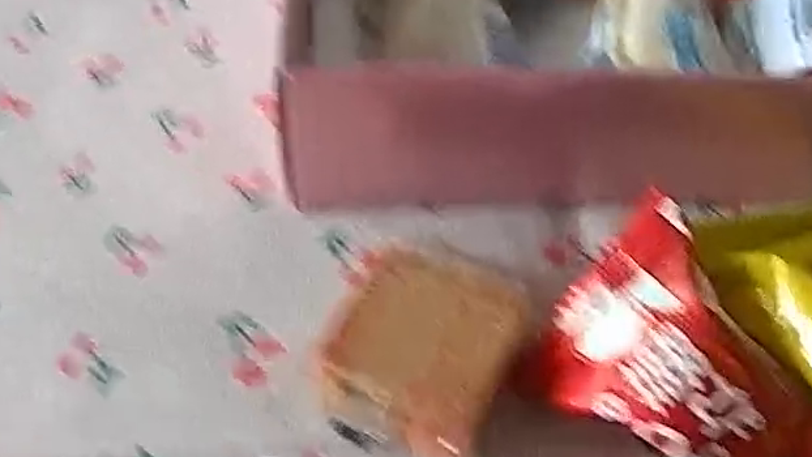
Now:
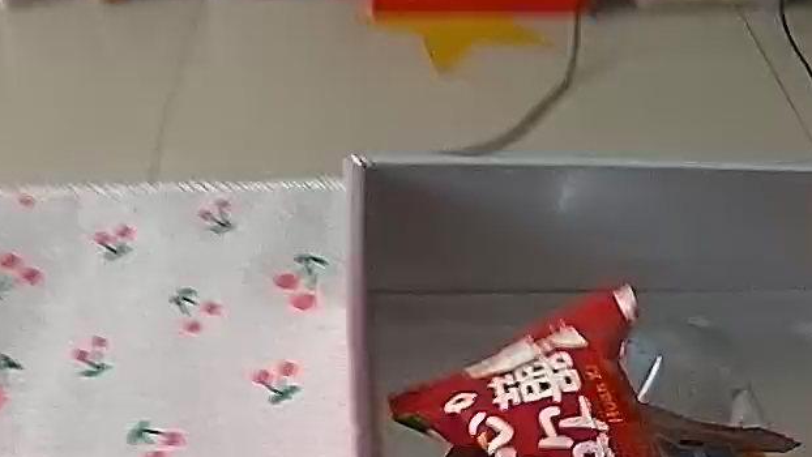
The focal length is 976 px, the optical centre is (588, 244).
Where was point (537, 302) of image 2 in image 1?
out of view
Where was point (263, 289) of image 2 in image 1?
out of view
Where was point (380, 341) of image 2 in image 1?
out of view
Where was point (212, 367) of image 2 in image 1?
out of view
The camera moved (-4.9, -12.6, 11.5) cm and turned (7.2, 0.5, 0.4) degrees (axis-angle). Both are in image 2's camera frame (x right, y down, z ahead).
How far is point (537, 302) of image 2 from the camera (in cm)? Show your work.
Same point in image 1: out of view, so can't triangulate
Estimated depth ≈ 25.4 cm
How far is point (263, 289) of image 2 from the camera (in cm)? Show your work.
Same point in image 1: out of view, so can't triangulate
Estimated depth ≈ 24.5 cm
